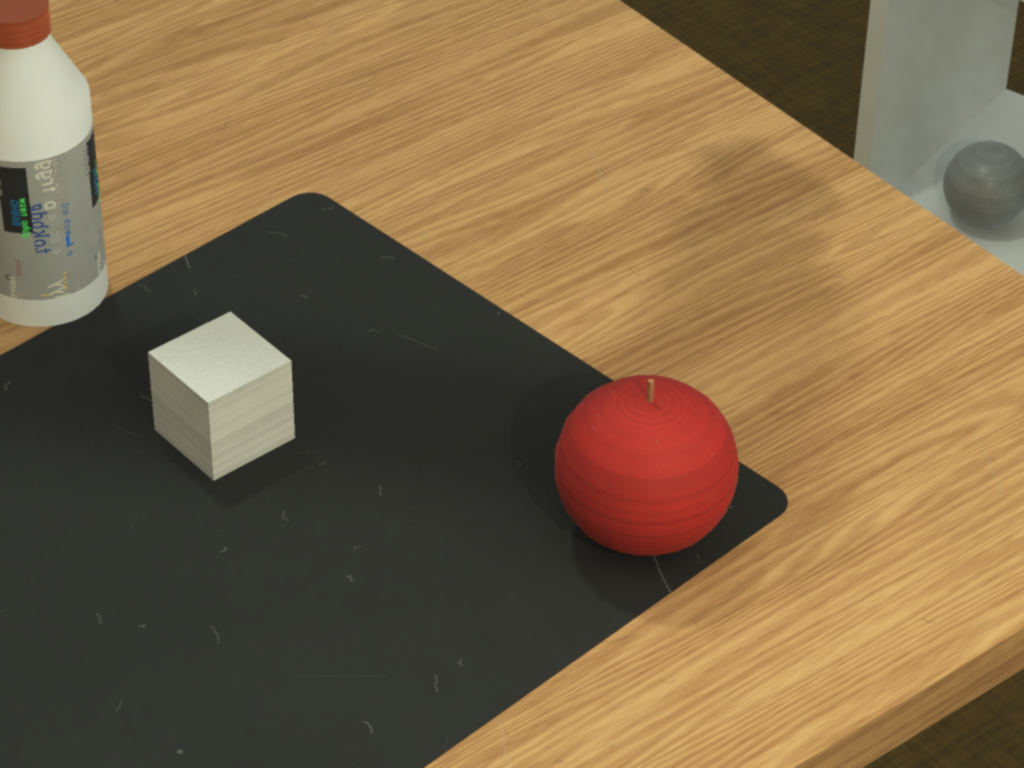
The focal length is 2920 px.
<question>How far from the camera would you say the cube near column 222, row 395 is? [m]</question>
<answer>1.2 m</answer>
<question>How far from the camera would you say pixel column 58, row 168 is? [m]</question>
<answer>1.2 m</answer>
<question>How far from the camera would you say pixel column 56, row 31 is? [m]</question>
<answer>1.5 m</answer>
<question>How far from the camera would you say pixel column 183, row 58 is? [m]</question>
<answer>1.5 m</answer>
